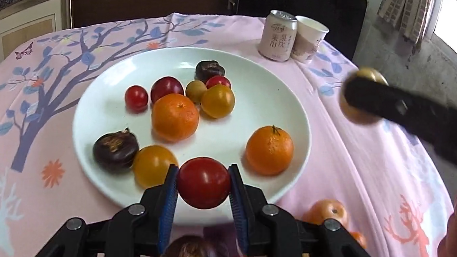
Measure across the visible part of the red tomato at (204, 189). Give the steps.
Real size ≈ 2.9 cm
Opposite edges: (204, 156), (204, 209)
Apparent size = 209 - 156 = 53 px
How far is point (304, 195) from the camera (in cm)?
18.2
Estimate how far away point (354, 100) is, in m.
0.094
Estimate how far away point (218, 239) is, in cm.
14.9
